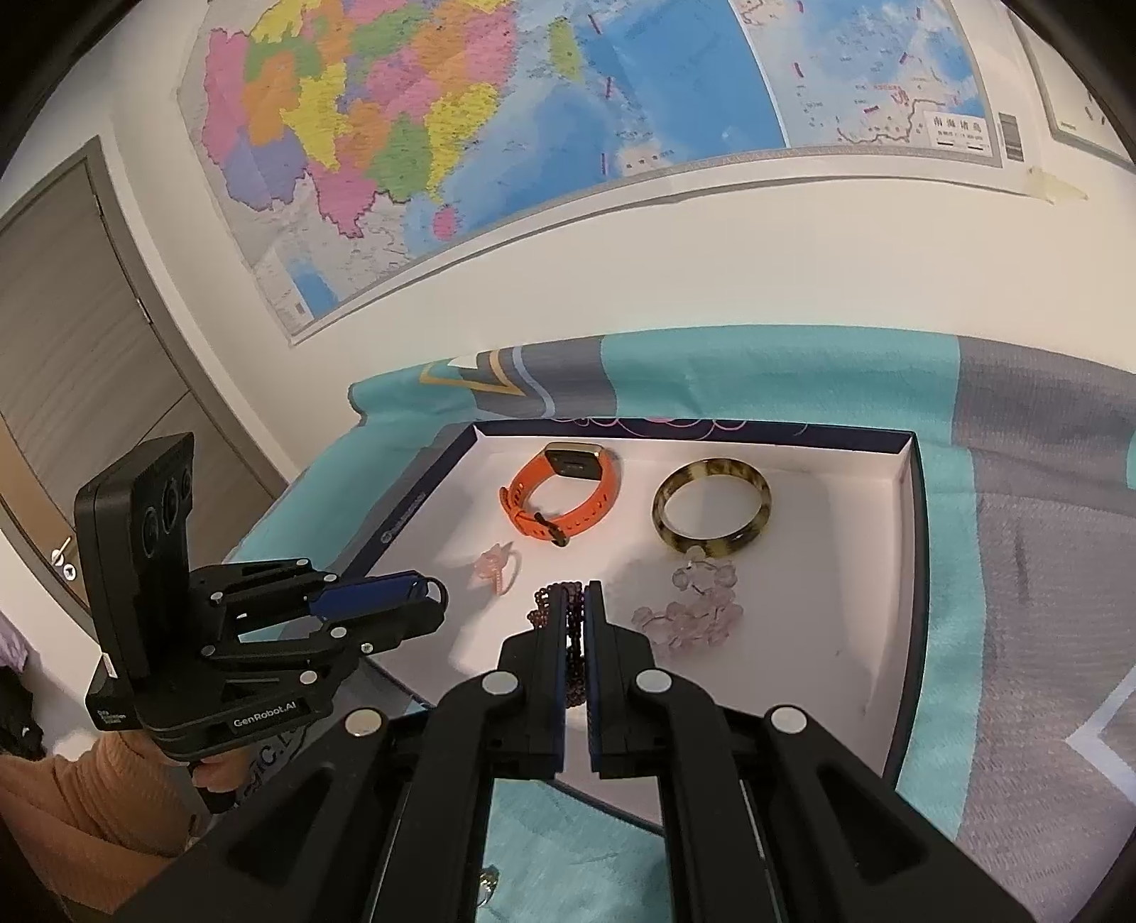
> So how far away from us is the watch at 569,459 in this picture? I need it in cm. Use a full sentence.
The watch at 569,459 is at a depth of 26.5 cm.
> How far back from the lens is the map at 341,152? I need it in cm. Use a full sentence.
The distance from the camera to the map at 341,152 is 28.8 cm.
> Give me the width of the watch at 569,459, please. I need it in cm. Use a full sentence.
The real width of the watch at 569,459 is roughly 6.8 cm.
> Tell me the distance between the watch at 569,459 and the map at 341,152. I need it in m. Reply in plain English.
Straight-line distance, the watch at 569,459 to the map at 341,152: 0.392 m.
